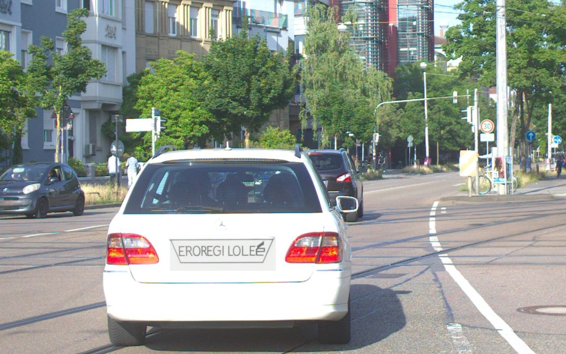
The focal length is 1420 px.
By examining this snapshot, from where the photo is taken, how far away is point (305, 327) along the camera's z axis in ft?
30.1

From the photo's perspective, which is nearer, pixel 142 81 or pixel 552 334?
pixel 552 334

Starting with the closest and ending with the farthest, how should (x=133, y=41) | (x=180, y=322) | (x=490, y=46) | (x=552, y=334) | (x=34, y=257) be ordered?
(x=180, y=322) → (x=552, y=334) → (x=34, y=257) → (x=490, y=46) → (x=133, y=41)

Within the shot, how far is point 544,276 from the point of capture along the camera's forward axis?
1620 cm

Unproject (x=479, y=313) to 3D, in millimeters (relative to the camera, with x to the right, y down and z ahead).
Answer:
(1784, 1233, 12850)

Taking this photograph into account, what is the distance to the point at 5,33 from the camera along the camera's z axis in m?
59.9

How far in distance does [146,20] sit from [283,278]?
233 feet

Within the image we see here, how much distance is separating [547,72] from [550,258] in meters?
50.2

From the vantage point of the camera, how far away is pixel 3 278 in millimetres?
17142

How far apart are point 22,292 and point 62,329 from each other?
3.34 meters

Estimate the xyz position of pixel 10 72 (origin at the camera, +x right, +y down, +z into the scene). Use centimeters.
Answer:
(-897, -341, 4666)

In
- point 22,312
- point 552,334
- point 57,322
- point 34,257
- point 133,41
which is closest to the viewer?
point 552,334

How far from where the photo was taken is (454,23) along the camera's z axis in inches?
2849

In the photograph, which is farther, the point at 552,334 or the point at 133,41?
the point at 133,41

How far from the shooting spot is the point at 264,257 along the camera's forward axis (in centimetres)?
924

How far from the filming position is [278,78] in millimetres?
65088

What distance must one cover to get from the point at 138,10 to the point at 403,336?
68162 mm

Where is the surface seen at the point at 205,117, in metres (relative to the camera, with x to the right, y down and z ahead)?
(-3.89, -2.98, 71.11)

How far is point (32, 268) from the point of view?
18.8m

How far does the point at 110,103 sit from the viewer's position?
235 ft

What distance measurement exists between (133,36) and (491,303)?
62.0 meters

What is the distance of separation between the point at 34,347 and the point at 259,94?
5457cm

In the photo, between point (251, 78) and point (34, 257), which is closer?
point (34, 257)
